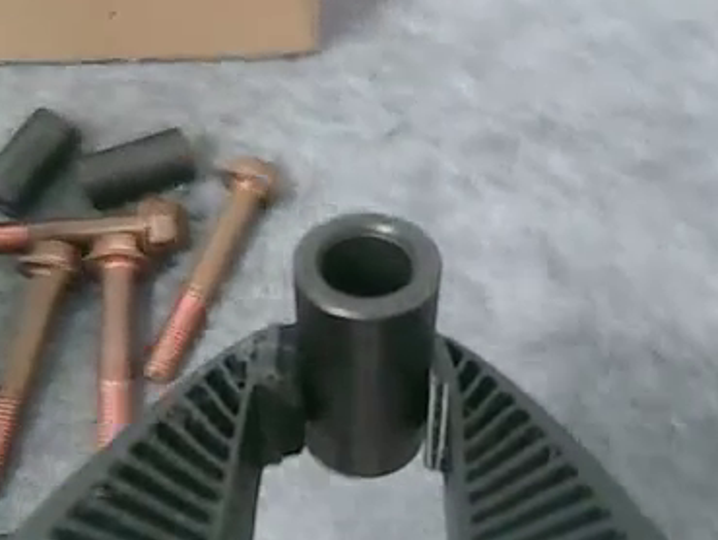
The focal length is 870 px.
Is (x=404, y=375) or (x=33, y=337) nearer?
(x=404, y=375)

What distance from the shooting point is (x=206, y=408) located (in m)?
0.11

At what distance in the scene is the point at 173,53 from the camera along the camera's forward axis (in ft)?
1.02

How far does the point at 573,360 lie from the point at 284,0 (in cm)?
14.8

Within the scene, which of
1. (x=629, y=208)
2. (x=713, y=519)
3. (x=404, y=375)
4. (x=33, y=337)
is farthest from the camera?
(x=629, y=208)

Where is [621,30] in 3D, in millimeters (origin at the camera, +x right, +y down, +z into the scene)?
(98, -89, 317)

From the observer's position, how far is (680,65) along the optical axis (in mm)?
307

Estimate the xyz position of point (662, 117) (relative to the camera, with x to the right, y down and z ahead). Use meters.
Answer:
(0.105, -0.053, 0.295)

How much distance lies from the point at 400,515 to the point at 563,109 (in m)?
0.15

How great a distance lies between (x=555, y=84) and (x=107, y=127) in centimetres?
15.8

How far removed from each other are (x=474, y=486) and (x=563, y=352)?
16.4 centimetres

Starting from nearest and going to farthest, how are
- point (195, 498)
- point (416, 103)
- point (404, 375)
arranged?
point (195, 498)
point (404, 375)
point (416, 103)

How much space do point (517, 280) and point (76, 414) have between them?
0.13m

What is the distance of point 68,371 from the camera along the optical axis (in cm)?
26.3

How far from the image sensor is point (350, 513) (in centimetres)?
23.8

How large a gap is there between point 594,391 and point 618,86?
116 millimetres

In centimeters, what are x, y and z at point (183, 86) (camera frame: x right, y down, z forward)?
(-6.3, -6.6, 31.4)

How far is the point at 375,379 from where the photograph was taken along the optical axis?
117 millimetres

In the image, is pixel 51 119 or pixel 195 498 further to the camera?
pixel 51 119

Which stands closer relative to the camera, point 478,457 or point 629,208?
point 478,457

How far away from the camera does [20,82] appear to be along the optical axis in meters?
0.32

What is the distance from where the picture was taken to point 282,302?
10.59 inches

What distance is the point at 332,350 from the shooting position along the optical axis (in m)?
0.11
